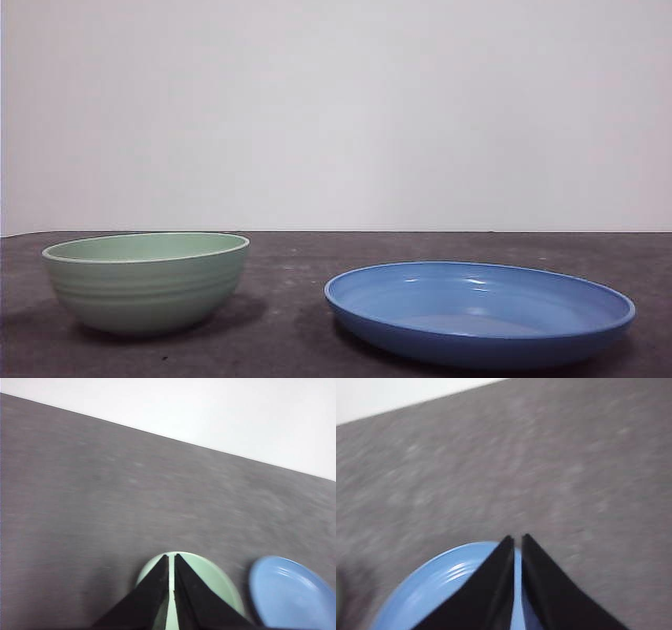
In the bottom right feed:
The gap between the jaw tips and the plate at x=434, y=590 is about 30.8cm.
